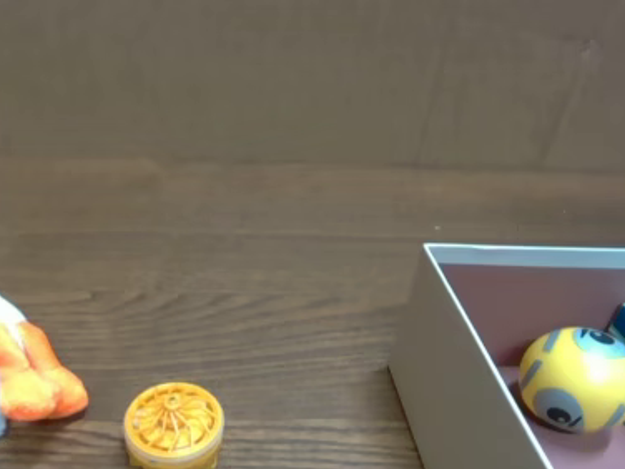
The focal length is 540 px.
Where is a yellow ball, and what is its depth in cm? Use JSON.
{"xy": [580, 373], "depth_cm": 27.7}
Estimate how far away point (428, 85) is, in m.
0.559
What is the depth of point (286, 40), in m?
0.529
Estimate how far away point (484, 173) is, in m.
0.604
